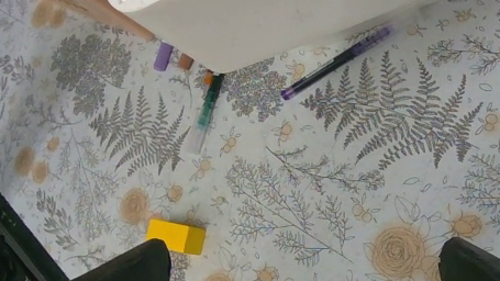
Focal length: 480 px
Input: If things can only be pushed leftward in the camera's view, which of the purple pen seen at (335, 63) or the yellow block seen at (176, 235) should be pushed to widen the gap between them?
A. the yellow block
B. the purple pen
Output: A. the yellow block
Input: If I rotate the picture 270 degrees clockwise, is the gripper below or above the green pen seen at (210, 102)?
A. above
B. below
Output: A. above
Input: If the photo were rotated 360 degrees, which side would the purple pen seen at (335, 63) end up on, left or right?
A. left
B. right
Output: B. right
